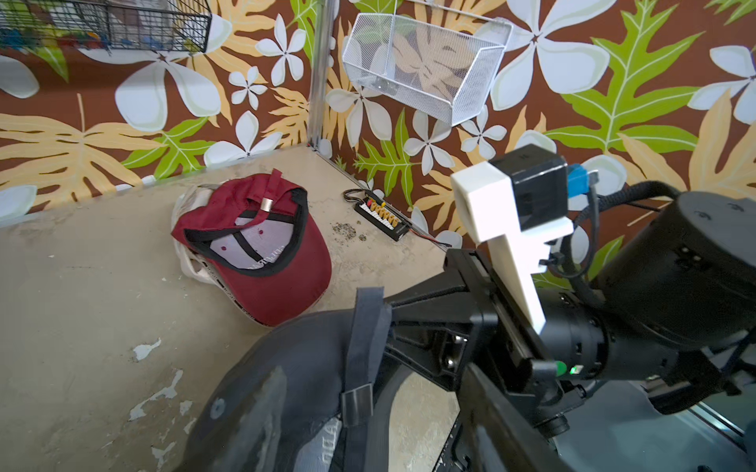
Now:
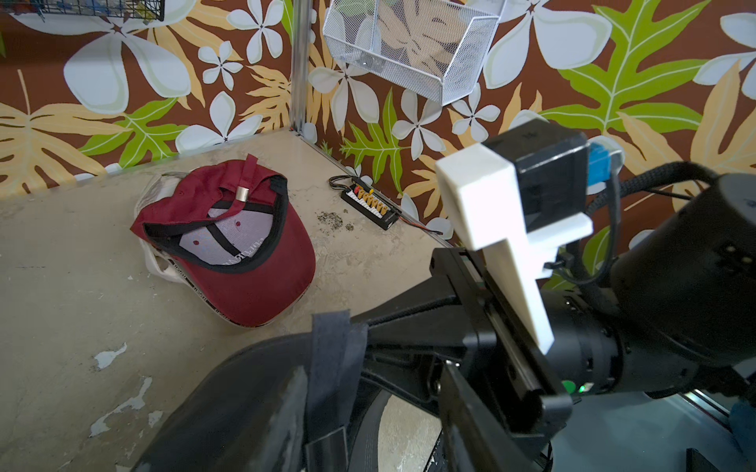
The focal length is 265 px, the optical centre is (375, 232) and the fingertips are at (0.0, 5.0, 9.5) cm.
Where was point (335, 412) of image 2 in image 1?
[366, 370]
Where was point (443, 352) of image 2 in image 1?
[454, 328]
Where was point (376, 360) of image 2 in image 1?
[396, 339]
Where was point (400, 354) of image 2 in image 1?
[416, 336]
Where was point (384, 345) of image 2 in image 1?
[405, 322]
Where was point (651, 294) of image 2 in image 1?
[629, 289]
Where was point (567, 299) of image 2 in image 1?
[562, 295]
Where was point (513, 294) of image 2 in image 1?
[510, 281]
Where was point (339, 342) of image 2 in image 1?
[374, 312]
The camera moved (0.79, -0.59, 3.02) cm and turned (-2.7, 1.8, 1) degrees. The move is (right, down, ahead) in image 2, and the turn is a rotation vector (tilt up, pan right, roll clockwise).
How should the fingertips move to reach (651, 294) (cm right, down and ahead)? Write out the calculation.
In image 1: (629, 289)
Lens distortion: small
With the camera's turn undone = (629, 289) rotated by (2.7, -1.8, -1) degrees = (612, 270)
Shift in x = 612 - 651 = -39 px
Pixels from centre = 612 - 375 = 237 px
Depth = (focal length * move right - pixels from centre * move ahead) / shift = (265 * 0.79 - 237 * 3.02) / (-39) = (209.35 - 715.74) / (-39) = -506.39 / (-39) = 13.0 cm
Right of the camera: about 13.6 cm
Down from the camera: about 2.9 cm
From the fingertips = (right, down, depth) - fingertips = (13.6, 2.9, 13.0) - (0.0, 5.0, 9.5) = (13.6, -2.1, 3.5) cm
Between the fingers? no
